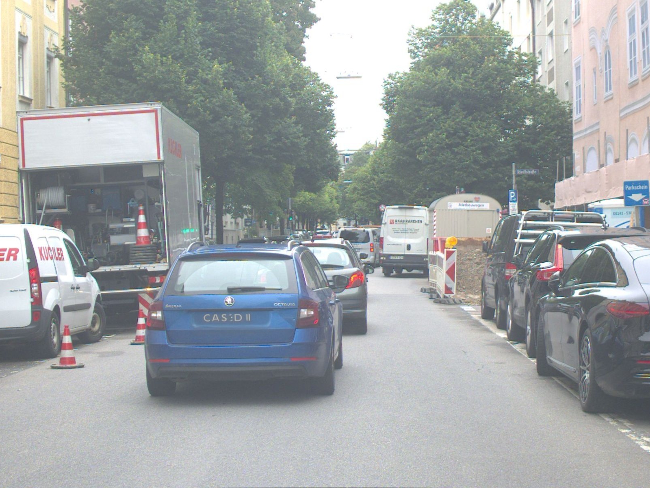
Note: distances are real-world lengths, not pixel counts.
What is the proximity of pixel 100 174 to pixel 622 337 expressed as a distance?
55.7 feet

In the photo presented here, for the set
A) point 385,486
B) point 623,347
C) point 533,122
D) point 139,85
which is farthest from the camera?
point 533,122

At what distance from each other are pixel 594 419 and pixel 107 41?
33.5m

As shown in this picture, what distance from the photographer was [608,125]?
150 feet

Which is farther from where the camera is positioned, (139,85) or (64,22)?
(64,22)

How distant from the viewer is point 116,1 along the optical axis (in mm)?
43717

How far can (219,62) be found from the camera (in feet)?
135

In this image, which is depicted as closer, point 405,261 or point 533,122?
point 405,261

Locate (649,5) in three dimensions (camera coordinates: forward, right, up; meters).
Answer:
(38.38, 8.94, 6.53)

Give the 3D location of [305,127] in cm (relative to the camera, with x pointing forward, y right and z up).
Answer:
(5379, -74, 447)

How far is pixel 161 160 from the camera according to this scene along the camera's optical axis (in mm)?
24256

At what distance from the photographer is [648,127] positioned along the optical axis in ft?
128

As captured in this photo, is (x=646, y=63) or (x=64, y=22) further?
(x=64, y=22)

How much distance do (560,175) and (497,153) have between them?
3.07m

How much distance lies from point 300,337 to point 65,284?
285 inches

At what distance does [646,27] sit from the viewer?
38756mm

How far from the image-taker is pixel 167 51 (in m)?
41.7

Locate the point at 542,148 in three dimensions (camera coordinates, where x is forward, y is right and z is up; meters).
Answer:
(57.70, 9.01, 3.94)

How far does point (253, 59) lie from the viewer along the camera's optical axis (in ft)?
148

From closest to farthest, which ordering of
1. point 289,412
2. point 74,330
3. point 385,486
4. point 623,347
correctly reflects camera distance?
point 385,486 → point 623,347 → point 289,412 → point 74,330

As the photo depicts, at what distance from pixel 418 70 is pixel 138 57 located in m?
20.9

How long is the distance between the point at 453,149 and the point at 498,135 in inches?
76.4

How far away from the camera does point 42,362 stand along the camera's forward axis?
17.9m
